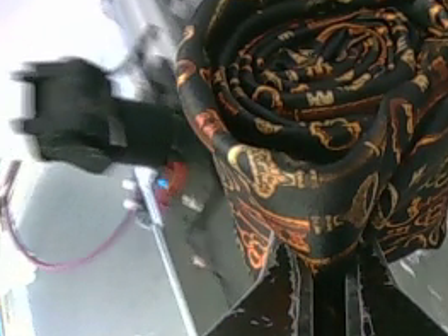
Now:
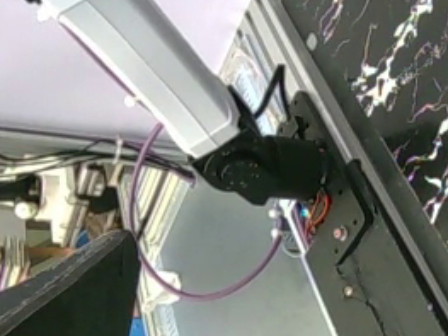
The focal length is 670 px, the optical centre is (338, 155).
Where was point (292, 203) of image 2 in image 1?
[147, 174]
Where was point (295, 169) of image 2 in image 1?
[147, 133]
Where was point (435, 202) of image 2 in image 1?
hidden
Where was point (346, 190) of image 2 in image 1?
[201, 157]
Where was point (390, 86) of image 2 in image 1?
hidden
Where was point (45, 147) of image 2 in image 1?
out of view
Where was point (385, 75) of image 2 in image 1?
hidden
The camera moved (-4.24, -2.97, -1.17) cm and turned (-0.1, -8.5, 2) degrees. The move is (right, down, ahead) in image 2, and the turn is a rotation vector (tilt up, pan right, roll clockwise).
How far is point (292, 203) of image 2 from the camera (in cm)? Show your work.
In image 1: (147, 174)
Lens distortion: small
With the camera's turn undone = (147, 174) rotated by (0.1, 8.5, -2) degrees = (252, 177)
Disparity in x = 252 - 292 = -40 px
Pixels from centre = 252 - 338 = -86 px
Depth = (focal length * move right - pixels from centre * move ahead) / disparity = (670 * (-4.24) - (-86) * (-1.17)) / (-40) = (-2840.8 - 100.62) / (-40) = -2941.42 / (-40) = 73.5 cm
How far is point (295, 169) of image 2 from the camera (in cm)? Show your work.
In image 1: (147, 133)
Lens distortion: small
With the camera's turn undone = (147, 133) rotated by (0.1, 8.5, -2) degrees = (250, 137)
Disparity in x = 250 - 295 = -45 px
Pixels from centre = 250 - 338 = -88 px
Depth = (focal length * move right - pixels from centre * move ahead) / disparity = (670 * (-4.24) - (-88) * (-1.17)) / (-45) = (-2840.8 - 102.96) / (-45) = -2943.76 / (-45) = 65.4 cm
